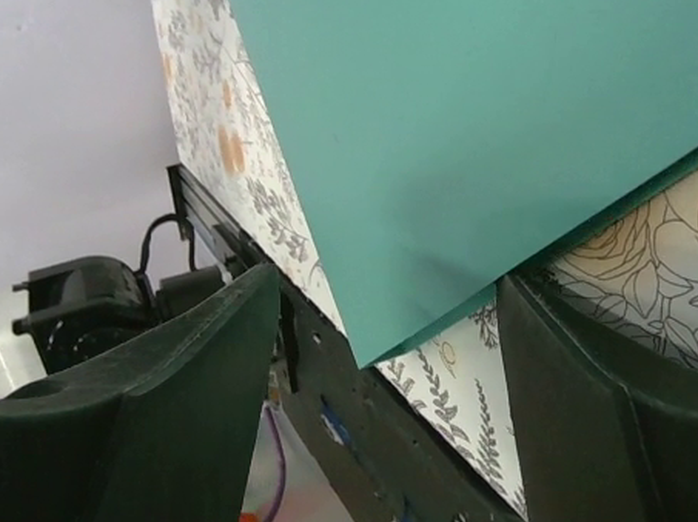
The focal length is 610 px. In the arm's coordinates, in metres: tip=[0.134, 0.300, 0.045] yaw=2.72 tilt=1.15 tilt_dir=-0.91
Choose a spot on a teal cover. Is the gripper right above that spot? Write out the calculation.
Teal cover: pixel (500, 22)
Going straight down, the gripper lands at: (470, 257)
Error right in the picture ≈ 0.003 m
Error up in the picture ≈ 0.060 m
Picture right, in the arm's axes = (cos(yaw), sin(yaw)) = (cos(2.72), sin(2.72)) = (-0.912, 0.409)
Picture up, in the arm's axes = (-sin(yaw), cos(yaw)) = (-0.409, -0.912)
Move = error right * picture right + error up * picture up = 0.003 * (-0.912, 0.409) + 0.060 * (-0.409, -0.912) = (-0.027, -0.053) m
Target = tip + move = (0.134, 0.300) + (-0.027, -0.053) = (0.107, 0.247) m
Distance to move = sqrt((-0.027)^2 + (-0.053)^2) = 0.059 m
Lined up (within 0.02 m)? 0.059 >= 0.02, so no
